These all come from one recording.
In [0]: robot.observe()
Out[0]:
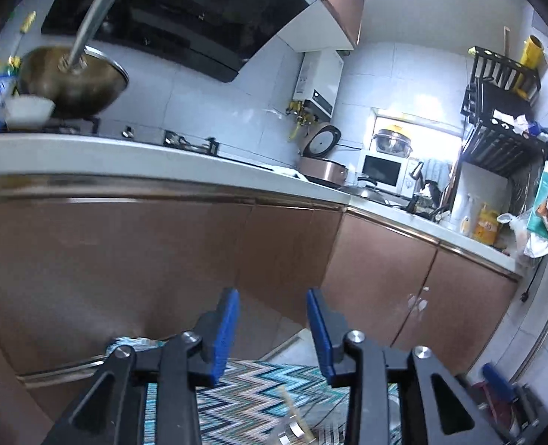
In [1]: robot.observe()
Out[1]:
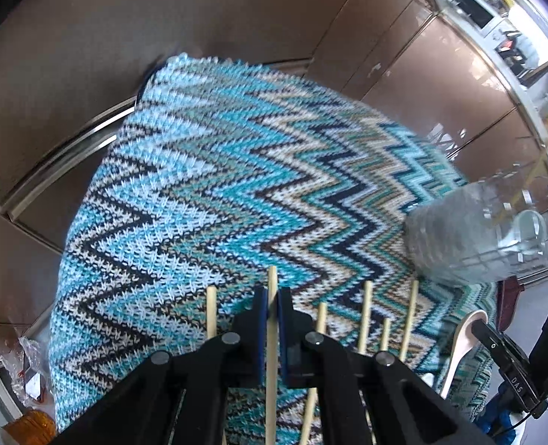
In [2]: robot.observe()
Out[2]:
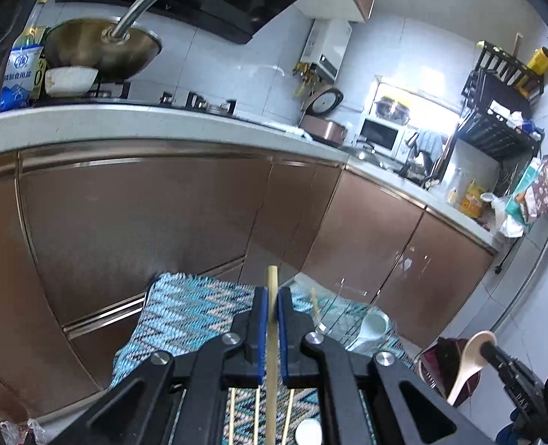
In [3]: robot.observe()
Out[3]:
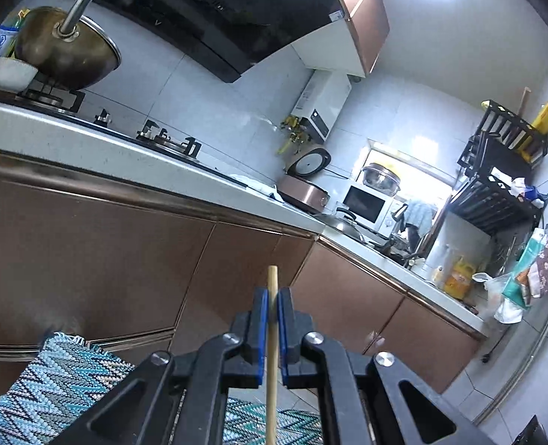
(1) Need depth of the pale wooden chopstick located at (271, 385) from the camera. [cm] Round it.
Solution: The range from the camera to the pale wooden chopstick located at (271, 385) is 11 cm.
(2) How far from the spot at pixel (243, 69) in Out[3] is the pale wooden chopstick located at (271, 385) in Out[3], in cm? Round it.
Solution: From the pale wooden chopstick located at (271, 385) in Out[3] to the spot at pixel (243, 69) in Out[3] it is 102 cm.
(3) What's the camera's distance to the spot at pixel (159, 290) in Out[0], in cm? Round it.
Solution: Relative to the camera, the spot at pixel (159, 290) in Out[0] sits at a depth of 37 cm.
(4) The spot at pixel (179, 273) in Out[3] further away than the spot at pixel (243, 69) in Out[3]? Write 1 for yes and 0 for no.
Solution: 0
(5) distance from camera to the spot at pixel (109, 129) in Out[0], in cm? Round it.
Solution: The spot at pixel (109, 129) in Out[0] appears at a camera distance of 62 cm.
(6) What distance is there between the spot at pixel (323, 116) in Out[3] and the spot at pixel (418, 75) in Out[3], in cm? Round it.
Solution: The spot at pixel (418, 75) in Out[3] lies at a distance from the spot at pixel (323, 116) in Out[3] of about 91 cm.
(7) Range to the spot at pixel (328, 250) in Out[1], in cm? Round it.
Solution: The z-distance from the camera to the spot at pixel (328, 250) in Out[1] is 17 cm.
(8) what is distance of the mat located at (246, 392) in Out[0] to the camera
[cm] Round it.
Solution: The camera is separated from the mat located at (246, 392) in Out[0] by 29 cm.
